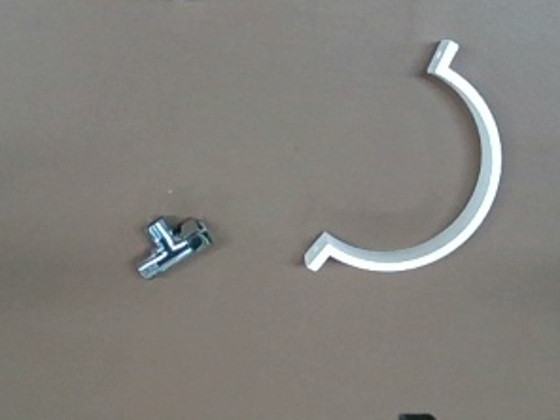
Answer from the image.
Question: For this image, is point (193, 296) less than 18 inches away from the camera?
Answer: No

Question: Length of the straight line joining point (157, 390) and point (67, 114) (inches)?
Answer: 9.0

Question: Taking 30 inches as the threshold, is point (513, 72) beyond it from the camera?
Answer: No

